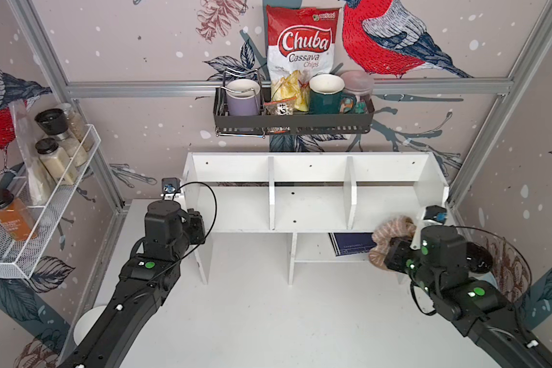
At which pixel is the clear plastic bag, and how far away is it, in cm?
(38, 191), 71.4 cm
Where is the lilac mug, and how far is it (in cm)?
(243, 95), 81.6 cm
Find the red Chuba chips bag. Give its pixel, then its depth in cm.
(306, 44), 80.5 cm
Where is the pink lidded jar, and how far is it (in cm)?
(359, 84), 85.7 cm
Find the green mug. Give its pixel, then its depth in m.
(327, 95), 0.811 m
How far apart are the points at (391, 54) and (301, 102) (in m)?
0.288
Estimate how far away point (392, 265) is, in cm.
70.0
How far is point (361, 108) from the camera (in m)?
0.905
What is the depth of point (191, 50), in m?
0.904
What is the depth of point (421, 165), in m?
0.851
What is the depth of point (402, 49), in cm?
91.9
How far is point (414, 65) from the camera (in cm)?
94.4
